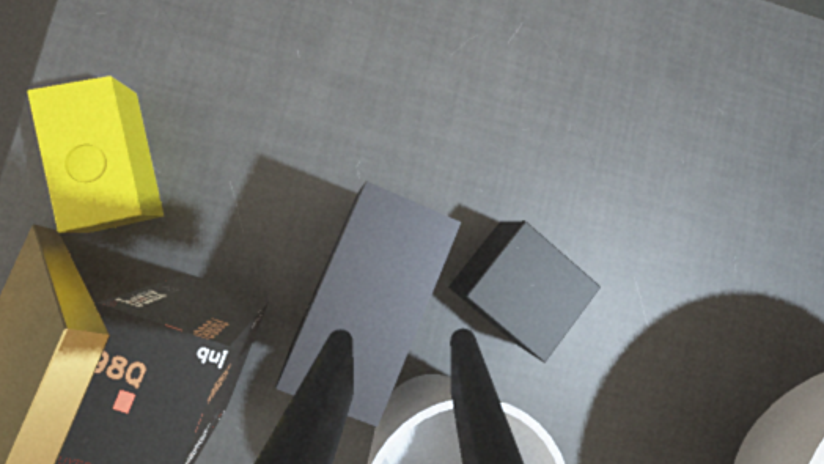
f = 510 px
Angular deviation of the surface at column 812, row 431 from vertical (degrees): 7
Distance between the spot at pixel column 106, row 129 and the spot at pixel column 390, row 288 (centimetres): 15.0
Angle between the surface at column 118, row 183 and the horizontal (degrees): 0
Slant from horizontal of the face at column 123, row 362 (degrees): 0
